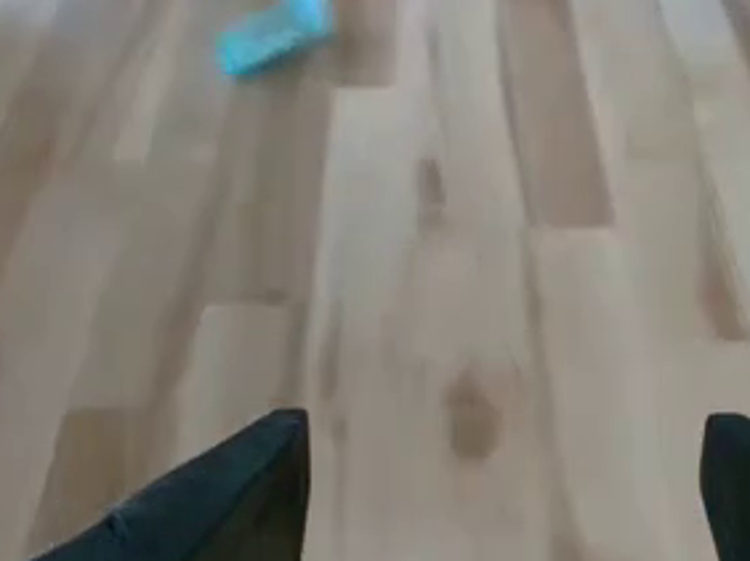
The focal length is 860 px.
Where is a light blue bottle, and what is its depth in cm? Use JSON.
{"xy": [288, 27], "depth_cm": 46.0}
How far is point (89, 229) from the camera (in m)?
0.384
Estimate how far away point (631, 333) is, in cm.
34.8
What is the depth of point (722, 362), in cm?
34.0
